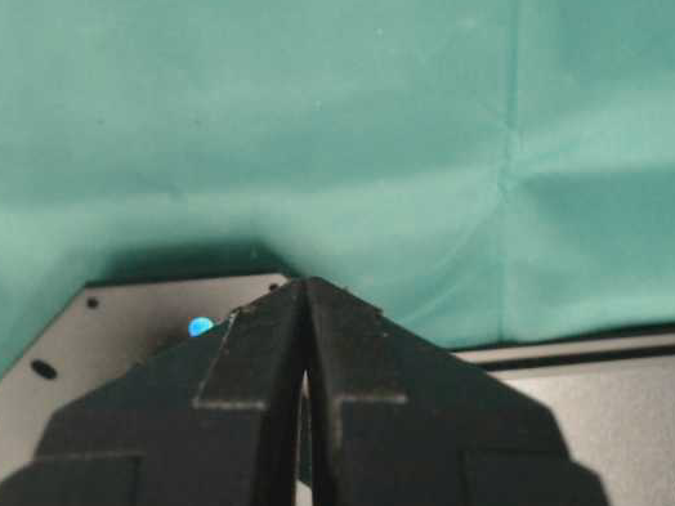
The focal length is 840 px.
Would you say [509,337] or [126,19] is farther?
[509,337]

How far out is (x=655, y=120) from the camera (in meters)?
0.376

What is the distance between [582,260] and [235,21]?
19.4cm

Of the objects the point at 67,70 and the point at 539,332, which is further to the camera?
the point at 539,332

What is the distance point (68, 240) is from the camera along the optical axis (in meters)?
0.354

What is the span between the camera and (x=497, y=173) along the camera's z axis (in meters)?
0.373

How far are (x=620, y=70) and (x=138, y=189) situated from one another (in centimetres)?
21.1

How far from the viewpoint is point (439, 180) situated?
37.0 cm

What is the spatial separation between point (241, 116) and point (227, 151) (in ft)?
0.052

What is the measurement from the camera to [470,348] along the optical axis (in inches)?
16.02

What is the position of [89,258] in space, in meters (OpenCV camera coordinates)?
(-0.107, 0.002, 0.359)

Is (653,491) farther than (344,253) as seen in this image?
Yes

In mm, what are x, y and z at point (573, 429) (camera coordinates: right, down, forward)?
(124, 93, 443)

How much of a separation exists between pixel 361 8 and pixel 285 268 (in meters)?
0.116

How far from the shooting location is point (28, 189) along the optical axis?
1.126 ft

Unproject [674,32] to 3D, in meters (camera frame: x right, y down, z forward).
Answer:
(0.142, -0.093, 0.361)

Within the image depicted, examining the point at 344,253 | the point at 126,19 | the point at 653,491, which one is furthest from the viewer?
the point at 653,491

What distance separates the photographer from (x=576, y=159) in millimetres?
377

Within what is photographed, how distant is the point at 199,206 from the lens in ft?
1.172

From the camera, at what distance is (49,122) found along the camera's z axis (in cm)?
33.4

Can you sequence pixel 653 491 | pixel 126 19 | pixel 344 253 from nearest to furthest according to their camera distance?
pixel 126 19 < pixel 344 253 < pixel 653 491

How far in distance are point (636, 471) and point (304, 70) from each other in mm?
294

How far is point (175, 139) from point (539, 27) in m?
0.157
